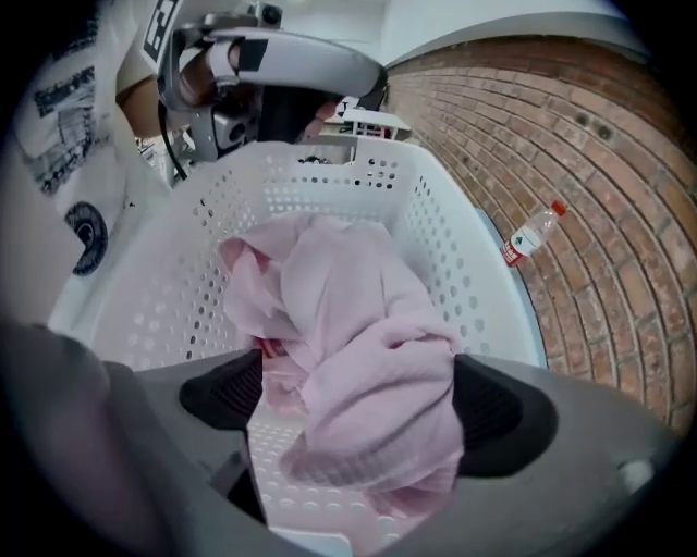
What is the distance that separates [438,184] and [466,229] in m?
0.067

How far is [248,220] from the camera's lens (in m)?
0.214

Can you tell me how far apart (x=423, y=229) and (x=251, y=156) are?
0.811ft

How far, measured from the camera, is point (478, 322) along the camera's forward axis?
93 millimetres

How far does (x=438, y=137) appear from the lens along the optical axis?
77.1 cm

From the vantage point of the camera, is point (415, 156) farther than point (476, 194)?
No

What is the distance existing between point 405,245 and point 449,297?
4.74 inches

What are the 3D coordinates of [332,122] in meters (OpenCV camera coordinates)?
(-0.401, -3.156, 2.691)

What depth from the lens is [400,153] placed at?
18.0 cm

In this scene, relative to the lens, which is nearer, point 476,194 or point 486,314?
point 486,314

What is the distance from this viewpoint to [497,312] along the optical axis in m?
0.079

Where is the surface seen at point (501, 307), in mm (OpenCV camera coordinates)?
(88, 20, 77)

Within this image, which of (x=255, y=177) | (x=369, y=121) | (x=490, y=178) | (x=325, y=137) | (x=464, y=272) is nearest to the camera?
(x=464, y=272)

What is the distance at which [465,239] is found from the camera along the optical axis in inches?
4.35

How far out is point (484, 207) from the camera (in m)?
0.509

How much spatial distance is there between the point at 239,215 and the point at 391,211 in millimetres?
225

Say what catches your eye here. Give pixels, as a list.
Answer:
- pink laundry [349, 327]

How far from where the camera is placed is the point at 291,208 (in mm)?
249
